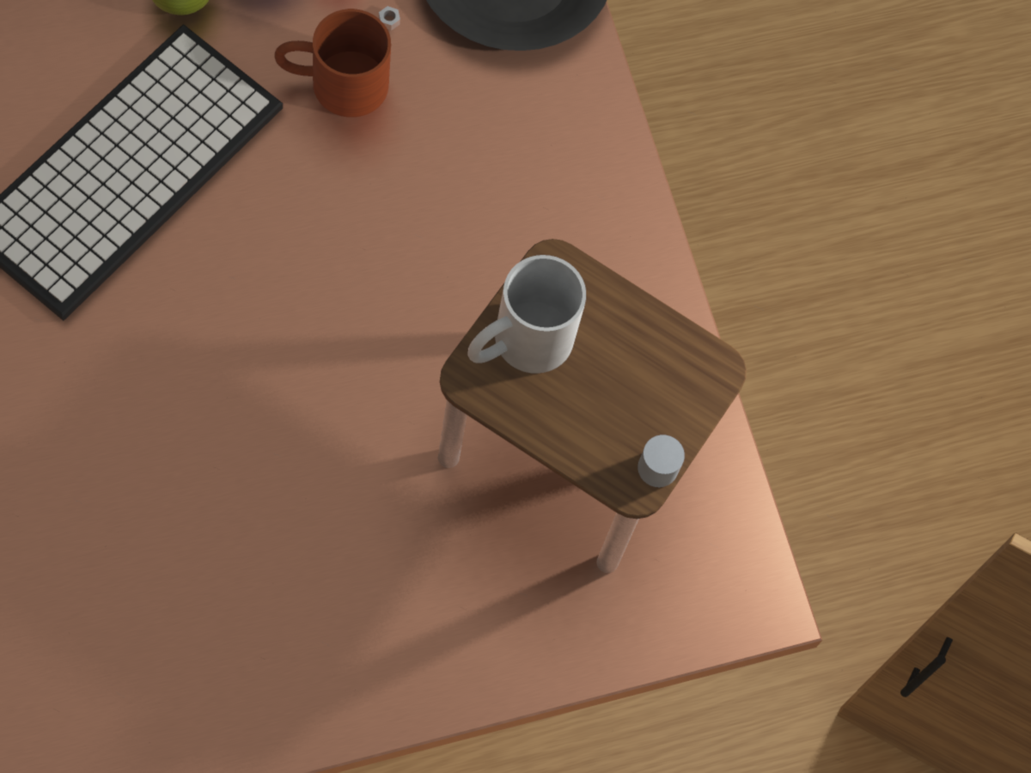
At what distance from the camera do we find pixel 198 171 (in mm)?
2020

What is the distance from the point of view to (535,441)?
1.765 meters

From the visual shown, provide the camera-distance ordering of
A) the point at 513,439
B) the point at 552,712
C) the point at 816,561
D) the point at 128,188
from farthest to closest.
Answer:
1. the point at 816,561
2. the point at 128,188
3. the point at 552,712
4. the point at 513,439

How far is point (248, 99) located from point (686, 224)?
1137 mm

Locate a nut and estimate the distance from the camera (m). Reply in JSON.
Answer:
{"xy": [390, 13], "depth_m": 2.111}

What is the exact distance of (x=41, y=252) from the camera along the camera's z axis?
1.973 m

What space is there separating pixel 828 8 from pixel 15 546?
1.770m

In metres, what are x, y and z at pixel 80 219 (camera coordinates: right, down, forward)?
(-0.406, -0.156, 1.988)

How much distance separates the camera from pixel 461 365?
1784mm

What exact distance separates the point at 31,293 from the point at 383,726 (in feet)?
1.704

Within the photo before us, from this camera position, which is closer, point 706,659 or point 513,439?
point 513,439

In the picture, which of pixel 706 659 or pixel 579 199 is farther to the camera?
pixel 579 199

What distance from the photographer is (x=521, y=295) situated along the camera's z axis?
5.869ft

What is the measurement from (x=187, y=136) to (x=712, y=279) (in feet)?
3.855

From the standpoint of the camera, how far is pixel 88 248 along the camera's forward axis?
198.1 cm

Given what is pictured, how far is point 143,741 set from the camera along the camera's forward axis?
1833 millimetres

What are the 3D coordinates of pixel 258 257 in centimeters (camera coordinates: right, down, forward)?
(-24.2, -12.2, 200.8)

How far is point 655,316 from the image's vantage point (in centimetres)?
181.5
